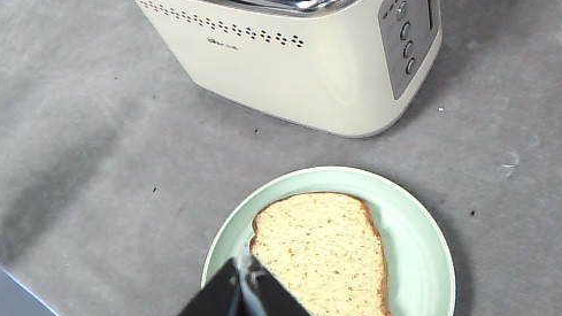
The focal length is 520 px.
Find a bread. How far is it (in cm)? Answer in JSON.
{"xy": [317, 240], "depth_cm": 42.6}
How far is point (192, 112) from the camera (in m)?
0.57
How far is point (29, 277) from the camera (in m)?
0.55
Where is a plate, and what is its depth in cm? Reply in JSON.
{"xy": [422, 287], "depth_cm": 39.7}
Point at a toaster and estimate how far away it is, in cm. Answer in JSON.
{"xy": [305, 20], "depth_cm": 34.3}
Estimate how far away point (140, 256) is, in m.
0.51
